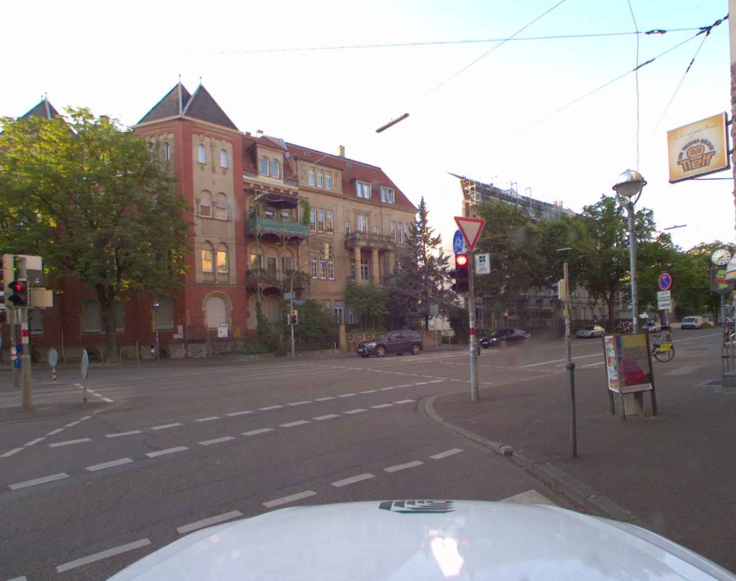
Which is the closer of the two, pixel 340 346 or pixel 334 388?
pixel 334 388

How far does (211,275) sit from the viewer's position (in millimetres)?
34393

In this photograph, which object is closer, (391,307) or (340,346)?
(340,346)

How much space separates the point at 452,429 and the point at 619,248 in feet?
158

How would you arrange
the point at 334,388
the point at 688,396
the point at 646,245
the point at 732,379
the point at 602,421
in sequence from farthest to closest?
the point at 646,245 > the point at 334,388 > the point at 732,379 > the point at 688,396 > the point at 602,421

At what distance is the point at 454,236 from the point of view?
10.1 meters

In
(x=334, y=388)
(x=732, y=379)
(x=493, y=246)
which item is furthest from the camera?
(x=493, y=246)

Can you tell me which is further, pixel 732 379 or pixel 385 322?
pixel 385 322

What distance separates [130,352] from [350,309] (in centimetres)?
1734

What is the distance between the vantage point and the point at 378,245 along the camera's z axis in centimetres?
4173

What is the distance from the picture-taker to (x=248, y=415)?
876 cm

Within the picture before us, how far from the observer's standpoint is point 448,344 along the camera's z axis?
41499 millimetres

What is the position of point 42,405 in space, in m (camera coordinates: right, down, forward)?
(-7.78, 2.78, 11.50)

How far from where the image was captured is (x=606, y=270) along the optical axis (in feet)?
157

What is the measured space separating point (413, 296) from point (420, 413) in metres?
29.7

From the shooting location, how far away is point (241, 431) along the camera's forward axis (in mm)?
7329

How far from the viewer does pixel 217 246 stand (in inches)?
1369

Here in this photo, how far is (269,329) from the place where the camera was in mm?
33895

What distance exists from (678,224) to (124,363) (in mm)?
41495

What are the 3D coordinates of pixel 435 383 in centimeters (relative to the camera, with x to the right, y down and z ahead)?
(198, 266, 1272)

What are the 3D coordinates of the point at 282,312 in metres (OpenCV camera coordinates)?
(-6.32, 1.73, 35.09)

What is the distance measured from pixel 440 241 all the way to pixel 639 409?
34.8 m

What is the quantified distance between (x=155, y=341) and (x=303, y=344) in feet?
34.7
